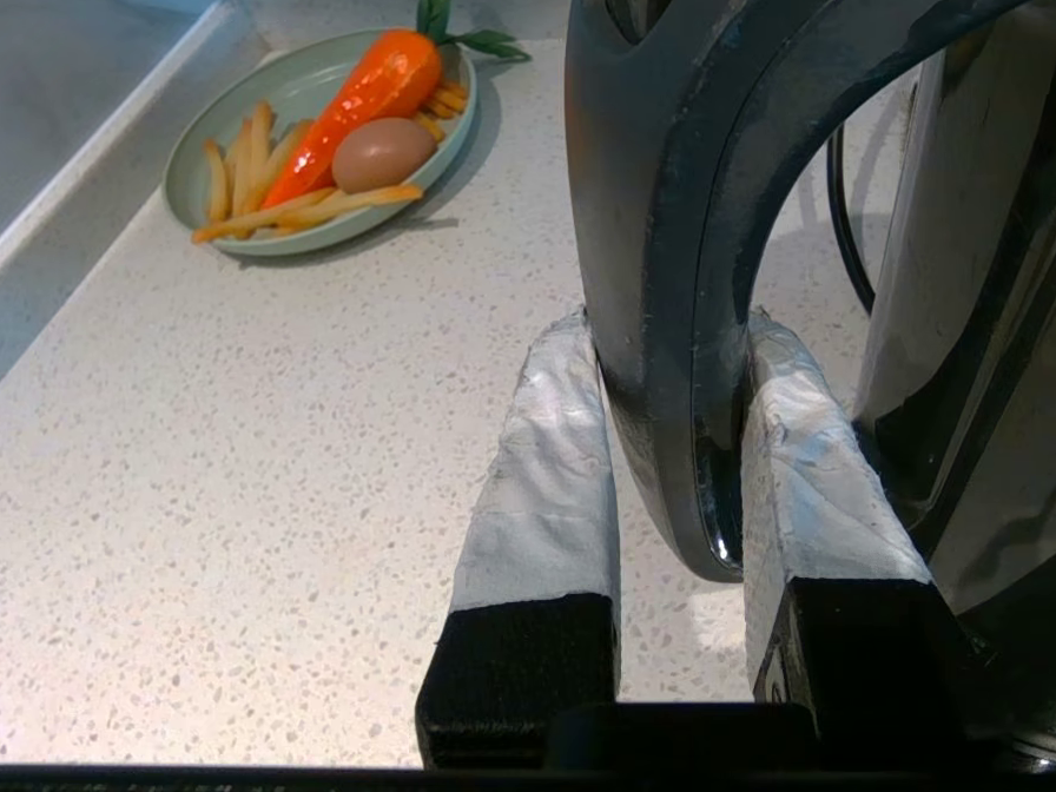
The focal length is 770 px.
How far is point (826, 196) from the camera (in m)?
0.384
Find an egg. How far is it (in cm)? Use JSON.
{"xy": [385, 151], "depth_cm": 41.3}
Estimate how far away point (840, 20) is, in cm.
7.1
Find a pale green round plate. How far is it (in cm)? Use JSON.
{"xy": [301, 77], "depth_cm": 51.4}
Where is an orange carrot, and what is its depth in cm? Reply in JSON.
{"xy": [395, 77], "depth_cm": 44.8}
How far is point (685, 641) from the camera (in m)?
0.271
